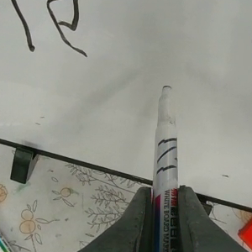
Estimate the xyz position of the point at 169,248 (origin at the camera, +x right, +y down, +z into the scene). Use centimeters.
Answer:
(1.2, 3.4, 9.7)

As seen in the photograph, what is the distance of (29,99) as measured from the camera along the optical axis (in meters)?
0.264

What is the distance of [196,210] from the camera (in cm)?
10.7

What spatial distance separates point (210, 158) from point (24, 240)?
170mm

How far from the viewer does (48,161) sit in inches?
12.89

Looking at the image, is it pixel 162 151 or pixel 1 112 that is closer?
pixel 162 151

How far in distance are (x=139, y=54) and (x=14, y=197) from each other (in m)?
0.177

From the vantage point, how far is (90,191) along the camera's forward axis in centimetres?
32.4

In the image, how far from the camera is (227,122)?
0.788 ft

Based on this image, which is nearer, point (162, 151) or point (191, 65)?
point (162, 151)

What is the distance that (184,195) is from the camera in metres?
0.126

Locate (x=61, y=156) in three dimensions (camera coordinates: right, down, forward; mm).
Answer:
(-52, 26, 309)

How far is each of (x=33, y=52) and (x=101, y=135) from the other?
7.9 centimetres

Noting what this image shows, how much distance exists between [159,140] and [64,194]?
0.185 metres

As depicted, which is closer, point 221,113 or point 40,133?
point 221,113

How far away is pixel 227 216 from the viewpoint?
12.86 inches

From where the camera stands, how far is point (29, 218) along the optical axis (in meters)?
0.314
